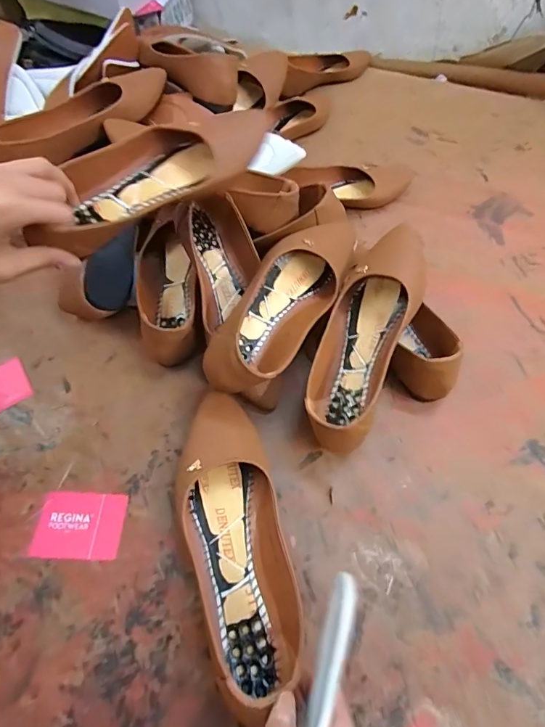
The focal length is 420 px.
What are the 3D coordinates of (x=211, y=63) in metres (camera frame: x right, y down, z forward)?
(-0.077, -0.384, 0.482)

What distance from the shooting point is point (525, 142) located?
2.274 ft

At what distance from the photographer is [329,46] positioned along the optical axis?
83.7cm

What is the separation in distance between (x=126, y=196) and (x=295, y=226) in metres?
0.19

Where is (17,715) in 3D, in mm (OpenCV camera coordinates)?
(-187, 250, 352)

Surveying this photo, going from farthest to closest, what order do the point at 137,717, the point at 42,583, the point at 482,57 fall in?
the point at 482,57 → the point at 42,583 → the point at 137,717

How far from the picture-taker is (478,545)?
1.339 feet

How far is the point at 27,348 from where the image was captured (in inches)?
19.27

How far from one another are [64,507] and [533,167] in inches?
32.68

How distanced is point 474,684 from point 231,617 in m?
0.20

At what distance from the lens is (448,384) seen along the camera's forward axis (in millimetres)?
424

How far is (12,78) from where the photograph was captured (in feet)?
1.77

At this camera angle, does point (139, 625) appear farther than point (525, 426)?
No

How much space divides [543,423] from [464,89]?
702 millimetres

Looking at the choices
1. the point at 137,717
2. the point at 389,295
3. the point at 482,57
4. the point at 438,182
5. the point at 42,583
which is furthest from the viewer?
the point at 482,57

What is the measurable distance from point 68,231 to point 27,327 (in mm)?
238

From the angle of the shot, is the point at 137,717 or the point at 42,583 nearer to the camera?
the point at 137,717

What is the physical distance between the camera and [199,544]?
0.40m

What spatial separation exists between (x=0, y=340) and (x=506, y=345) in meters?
0.59

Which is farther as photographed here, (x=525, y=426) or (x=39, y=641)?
(x=525, y=426)

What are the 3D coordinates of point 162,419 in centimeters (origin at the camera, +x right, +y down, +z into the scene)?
(-11.5, 5.1, 45.2)

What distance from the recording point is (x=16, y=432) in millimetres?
443

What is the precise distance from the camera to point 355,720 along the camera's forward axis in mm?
354
